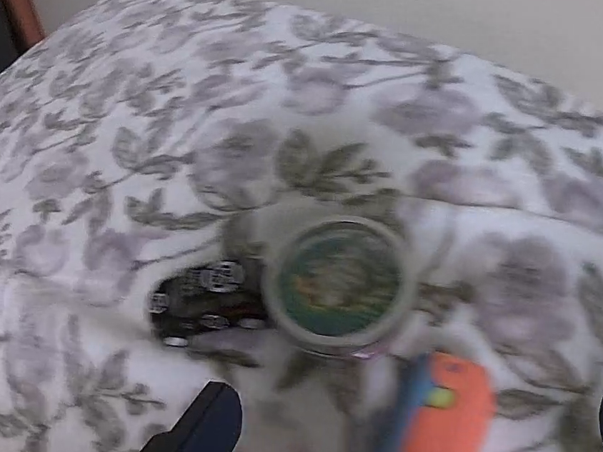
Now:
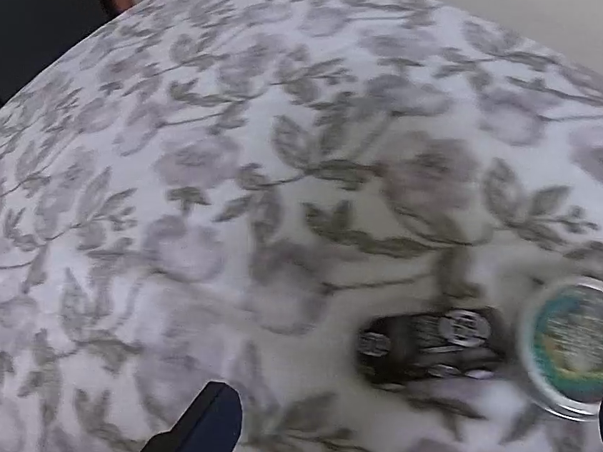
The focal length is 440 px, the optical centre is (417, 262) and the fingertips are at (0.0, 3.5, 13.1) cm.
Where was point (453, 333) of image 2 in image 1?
[211, 282]
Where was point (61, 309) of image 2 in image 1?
out of view
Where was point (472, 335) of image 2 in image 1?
[227, 282]
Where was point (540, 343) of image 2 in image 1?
[291, 283]
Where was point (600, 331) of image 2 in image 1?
[356, 267]
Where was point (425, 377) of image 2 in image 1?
[203, 330]
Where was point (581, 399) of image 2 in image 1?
[331, 333]
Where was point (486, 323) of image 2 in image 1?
[241, 270]
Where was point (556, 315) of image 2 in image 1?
[313, 257]
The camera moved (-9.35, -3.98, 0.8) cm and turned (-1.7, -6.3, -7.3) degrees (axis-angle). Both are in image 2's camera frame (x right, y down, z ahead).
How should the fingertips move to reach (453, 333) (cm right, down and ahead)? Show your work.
Same point in image 1: (211, 282)
Lens distortion: too large to triangulate
Depth by eye ≈ 19.8 cm
Right of the camera = (x - centre x) · depth / focal length = (453 - 417) · 19.8 / 440 = 1.6 cm
Down from the camera = (y - centre y) · depth / focal length = (333 - 262) · 19.8 / 440 = 3.2 cm
Offset = (right, down, depth) - fingertips = (1.6, 3.2, 19.8) - (0.0, 3.5, 13.1) = (1.6, -0.3, 6.7) cm
Between the fingers? no
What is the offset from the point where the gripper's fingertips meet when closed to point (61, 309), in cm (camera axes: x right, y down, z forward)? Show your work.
Same point in image 1: out of view, so can't triangulate
Depth by eye ≈ 22.1 cm
Right of the camera ≈ -23.7 cm
Down from the camera ≈ 3.1 cm
Offset = (right, down, depth) - fingertips = (-23.7, 3.1, 22.1) - (0.0, 3.5, 13.1) = (-23.7, -0.4, 9.0) cm
Between the fingers? no
